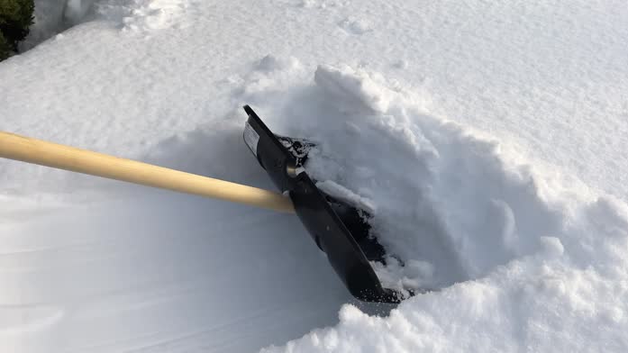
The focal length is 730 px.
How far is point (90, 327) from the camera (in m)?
1.344
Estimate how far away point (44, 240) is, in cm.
140.9
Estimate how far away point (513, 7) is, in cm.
187.8
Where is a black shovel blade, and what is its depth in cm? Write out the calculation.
Pixel: (317, 212)
Endpoints: (243, 107), (384, 302)
Span in the image = √((384 − 243)² + (302 − 107)²) = 241 px
Physical span ≈ 43.0 cm
Distance = focal length × physical span / span in the image = 730 × 43.0 / 241 = 130.2 cm
